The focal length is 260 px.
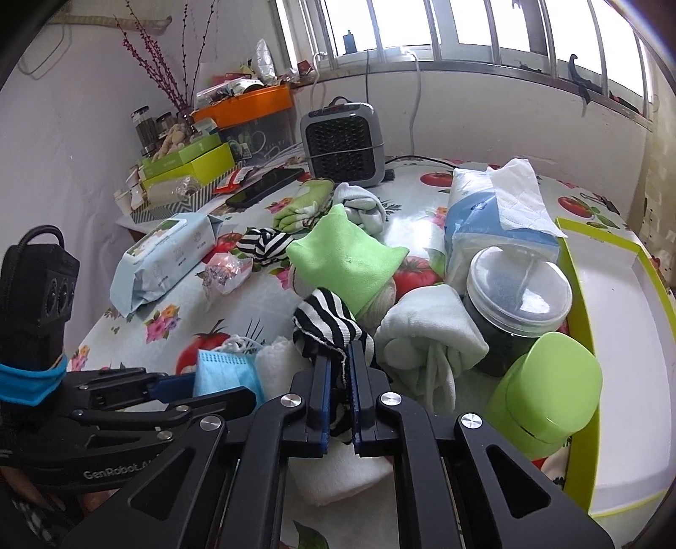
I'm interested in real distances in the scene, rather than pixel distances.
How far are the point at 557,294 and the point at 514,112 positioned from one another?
53.1 centimetres

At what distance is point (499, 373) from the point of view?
13.7 cm

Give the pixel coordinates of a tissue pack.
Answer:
(494, 220)

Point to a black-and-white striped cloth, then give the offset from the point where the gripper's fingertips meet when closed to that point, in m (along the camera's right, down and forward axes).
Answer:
[325,321], offset (-0.006, -0.017, 0.003)

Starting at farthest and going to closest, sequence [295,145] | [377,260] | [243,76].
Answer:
[295,145], [243,76], [377,260]

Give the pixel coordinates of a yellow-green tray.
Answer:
[573,273]

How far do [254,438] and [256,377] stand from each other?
0.096 metres

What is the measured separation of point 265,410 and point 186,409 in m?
0.062

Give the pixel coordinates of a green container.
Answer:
(549,384)

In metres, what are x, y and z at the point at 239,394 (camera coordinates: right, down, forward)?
(-0.053, 0.061, 0.126)

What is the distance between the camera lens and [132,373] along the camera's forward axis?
133mm

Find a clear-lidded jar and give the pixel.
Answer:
[520,296]

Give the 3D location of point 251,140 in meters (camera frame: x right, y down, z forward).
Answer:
(-0.232, -0.394, 0.612)

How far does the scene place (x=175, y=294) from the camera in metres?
0.273

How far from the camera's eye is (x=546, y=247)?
0.132 m

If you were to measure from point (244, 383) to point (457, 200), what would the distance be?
212 mm

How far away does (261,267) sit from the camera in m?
0.275

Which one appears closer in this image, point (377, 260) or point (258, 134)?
point (377, 260)

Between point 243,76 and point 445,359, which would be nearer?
point 445,359

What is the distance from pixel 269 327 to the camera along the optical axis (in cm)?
21.0

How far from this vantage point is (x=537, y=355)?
0.285 ft

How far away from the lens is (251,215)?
1.269 feet
